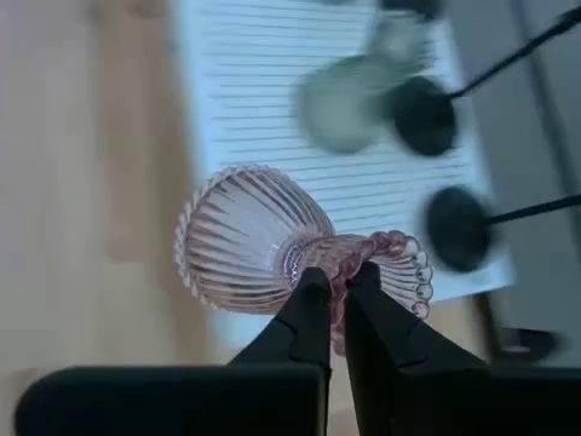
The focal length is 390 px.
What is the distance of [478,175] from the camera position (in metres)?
0.32

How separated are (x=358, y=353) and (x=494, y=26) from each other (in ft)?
7.09

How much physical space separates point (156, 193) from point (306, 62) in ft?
0.67

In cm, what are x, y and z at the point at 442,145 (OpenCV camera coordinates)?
(12.2, -5.8, 31.2)

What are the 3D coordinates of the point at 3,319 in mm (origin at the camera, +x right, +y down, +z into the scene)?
(-250, 88, 344)

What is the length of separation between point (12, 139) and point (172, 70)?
0.560ft

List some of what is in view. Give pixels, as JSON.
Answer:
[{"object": "pink glass holder", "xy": [256, 242]}]

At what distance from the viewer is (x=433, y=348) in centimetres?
6.3

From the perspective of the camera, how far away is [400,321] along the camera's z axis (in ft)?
0.24

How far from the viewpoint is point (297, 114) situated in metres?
0.29

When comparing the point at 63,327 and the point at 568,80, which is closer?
the point at 63,327

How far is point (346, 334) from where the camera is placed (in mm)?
89

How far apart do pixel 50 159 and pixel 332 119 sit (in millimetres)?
277

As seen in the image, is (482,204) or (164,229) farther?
(164,229)

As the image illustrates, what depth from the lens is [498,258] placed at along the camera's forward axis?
12.34 inches

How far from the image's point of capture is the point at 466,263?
0.999ft

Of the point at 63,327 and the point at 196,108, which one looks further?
the point at 63,327

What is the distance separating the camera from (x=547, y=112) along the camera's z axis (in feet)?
5.90
